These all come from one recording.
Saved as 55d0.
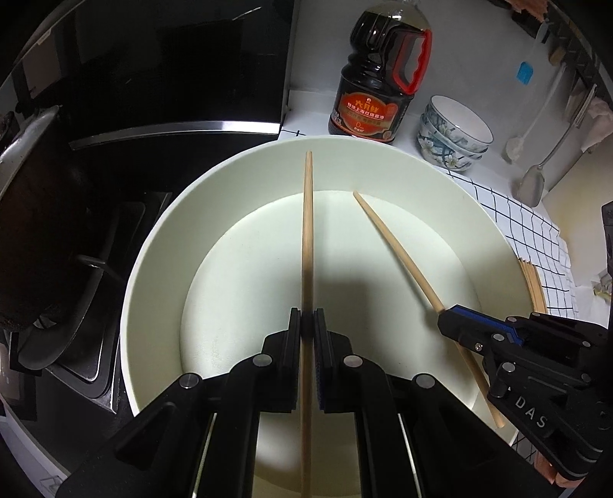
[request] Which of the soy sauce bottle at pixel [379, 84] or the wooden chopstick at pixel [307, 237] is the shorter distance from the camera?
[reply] wooden chopstick
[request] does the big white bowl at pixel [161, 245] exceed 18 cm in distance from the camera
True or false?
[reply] false
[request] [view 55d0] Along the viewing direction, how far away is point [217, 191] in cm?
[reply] 14.8
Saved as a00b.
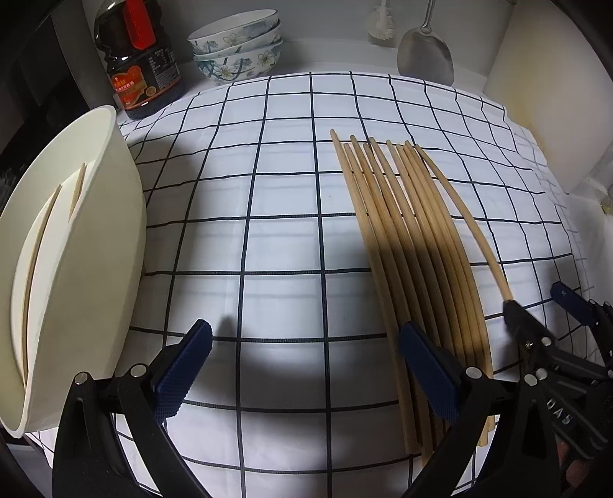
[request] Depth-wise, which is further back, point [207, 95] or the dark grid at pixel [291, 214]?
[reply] point [207, 95]
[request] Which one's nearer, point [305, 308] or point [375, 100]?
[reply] point [305, 308]
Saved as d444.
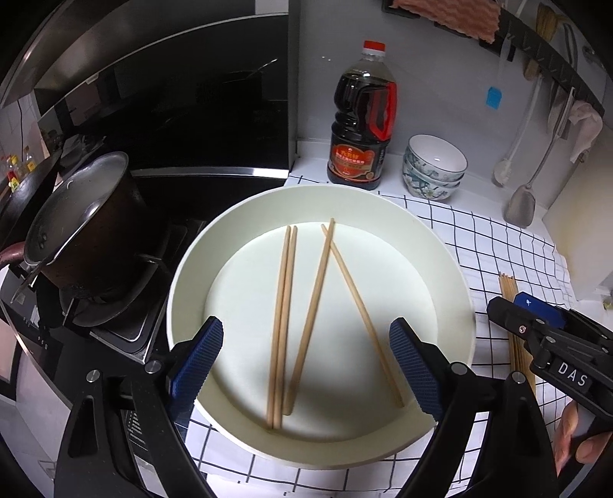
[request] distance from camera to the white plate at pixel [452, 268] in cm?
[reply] 21.8
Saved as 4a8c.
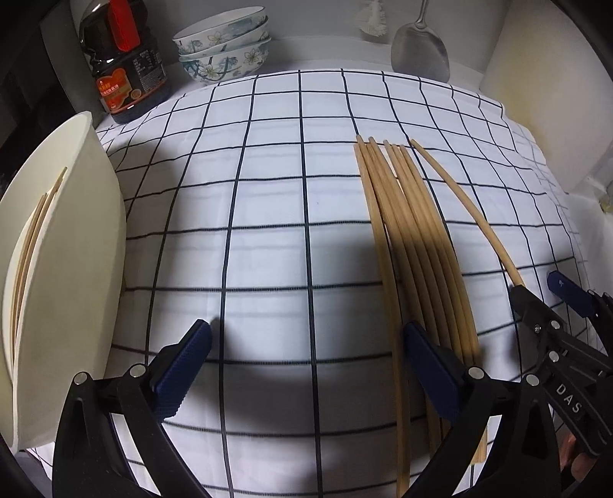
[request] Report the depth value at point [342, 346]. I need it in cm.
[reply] 11.0
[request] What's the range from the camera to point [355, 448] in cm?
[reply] 8.6
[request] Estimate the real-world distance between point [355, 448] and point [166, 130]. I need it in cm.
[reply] 29.8
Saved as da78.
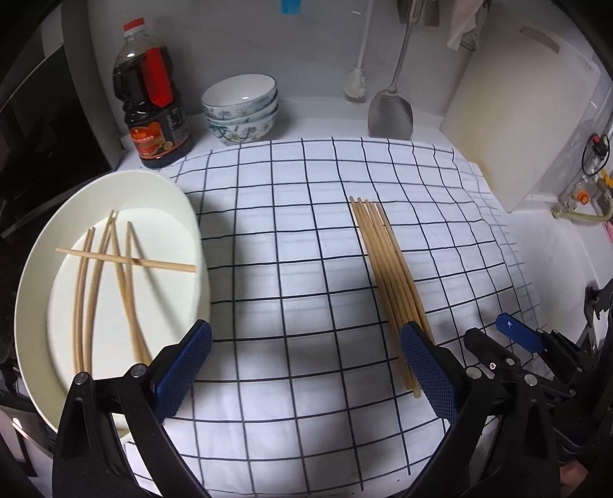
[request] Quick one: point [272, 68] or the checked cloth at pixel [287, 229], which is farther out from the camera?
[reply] point [272, 68]
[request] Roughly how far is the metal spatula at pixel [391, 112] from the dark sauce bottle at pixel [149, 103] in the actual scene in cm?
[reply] 38.4
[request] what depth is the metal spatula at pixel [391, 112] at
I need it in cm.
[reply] 32.4
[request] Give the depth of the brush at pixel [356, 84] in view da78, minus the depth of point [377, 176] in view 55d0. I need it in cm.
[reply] 13.8
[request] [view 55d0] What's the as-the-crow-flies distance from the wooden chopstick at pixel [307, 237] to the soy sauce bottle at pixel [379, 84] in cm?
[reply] 21.1
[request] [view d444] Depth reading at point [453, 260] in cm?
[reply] 21.5
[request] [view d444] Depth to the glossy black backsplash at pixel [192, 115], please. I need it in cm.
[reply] 33.3
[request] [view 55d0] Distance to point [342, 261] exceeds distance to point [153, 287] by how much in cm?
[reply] 7.0
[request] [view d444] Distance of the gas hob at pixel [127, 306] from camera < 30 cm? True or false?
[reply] true
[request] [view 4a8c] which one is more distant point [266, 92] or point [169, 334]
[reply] point [266, 92]
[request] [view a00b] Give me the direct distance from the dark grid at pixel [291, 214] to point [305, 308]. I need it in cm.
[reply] 6.2
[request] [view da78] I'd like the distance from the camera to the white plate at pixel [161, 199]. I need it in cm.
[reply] 22.1
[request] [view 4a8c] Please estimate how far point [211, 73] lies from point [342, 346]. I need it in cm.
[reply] 29.1
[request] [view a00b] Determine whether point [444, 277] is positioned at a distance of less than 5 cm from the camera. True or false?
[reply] false
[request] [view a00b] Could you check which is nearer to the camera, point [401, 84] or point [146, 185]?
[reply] point [146, 185]
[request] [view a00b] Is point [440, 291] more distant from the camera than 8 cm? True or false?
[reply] true
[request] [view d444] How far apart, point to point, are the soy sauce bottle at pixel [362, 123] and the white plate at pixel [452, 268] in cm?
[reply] 24.3
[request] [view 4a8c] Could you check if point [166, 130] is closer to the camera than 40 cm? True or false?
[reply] true
